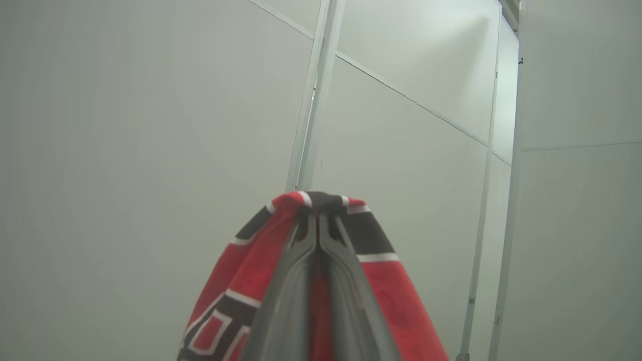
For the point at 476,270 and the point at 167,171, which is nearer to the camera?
the point at 167,171

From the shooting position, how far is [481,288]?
116.4cm

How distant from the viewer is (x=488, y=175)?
46.96 inches

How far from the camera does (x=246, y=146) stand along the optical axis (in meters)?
0.58

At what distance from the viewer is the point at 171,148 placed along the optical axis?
494mm

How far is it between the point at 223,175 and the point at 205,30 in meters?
0.31

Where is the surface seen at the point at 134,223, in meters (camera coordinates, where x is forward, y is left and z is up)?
(0.462, 0.357, -0.062)

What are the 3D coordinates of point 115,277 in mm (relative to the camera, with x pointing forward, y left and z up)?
(445, 383, -160)

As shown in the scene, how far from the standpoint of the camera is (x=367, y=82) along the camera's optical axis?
75.5 centimetres

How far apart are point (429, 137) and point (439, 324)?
0.76 metres

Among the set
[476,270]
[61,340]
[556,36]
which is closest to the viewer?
[61,340]

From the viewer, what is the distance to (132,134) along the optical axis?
0.46m

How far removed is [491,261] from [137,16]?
1587mm

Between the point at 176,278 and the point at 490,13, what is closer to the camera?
the point at 176,278

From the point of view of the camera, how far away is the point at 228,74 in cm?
54.9

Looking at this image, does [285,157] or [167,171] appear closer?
[167,171]

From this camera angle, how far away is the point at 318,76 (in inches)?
25.99

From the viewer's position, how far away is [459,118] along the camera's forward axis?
1045mm

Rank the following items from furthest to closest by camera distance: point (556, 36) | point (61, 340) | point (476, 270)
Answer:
point (476, 270), point (556, 36), point (61, 340)

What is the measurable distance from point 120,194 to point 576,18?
1.33 metres

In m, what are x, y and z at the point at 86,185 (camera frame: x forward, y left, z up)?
(0.420, 0.415, 0.011)

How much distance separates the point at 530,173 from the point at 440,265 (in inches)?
18.43

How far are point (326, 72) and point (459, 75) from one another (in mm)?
712
